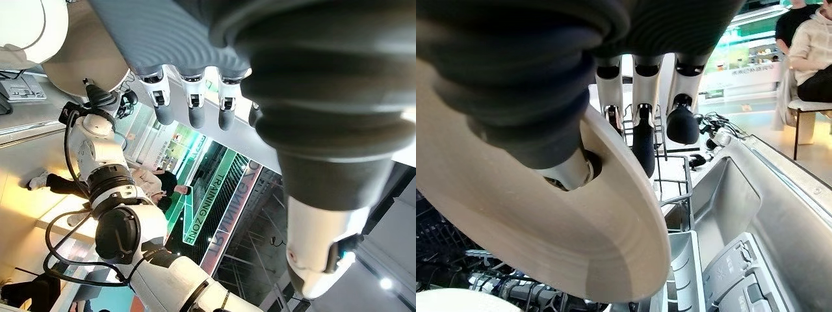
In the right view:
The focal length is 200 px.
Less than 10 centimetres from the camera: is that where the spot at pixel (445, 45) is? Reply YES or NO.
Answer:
YES.
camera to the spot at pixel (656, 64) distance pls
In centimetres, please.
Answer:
12.4 centimetres.
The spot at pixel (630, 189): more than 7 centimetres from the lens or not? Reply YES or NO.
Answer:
YES.
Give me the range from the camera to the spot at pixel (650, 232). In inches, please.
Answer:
4.4 inches.
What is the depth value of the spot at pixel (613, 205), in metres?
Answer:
0.119 metres.
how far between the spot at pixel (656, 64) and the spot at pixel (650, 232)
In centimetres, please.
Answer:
9.8 centimetres.
